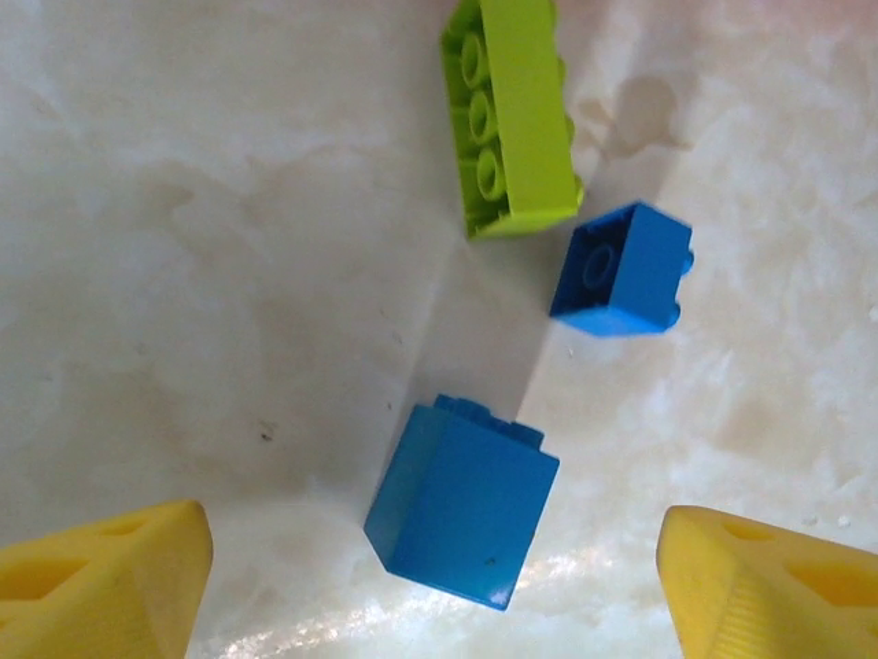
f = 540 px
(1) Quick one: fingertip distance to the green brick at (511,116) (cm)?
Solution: The green brick at (511,116) sits 10 cm from the gripper's fingertips.
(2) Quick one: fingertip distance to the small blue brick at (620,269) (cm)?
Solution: The small blue brick at (620,269) sits 8 cm from the gripper's fingertips.
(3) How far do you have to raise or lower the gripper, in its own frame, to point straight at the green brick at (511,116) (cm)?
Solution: For the arm to point straight at the green brick at (511,116), its up/down shift in the end effector's frame is 6 cm up.
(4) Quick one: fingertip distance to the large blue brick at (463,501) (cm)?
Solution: The large blue brick at (463,501) sits 3 cm from the gripper's fingertips.
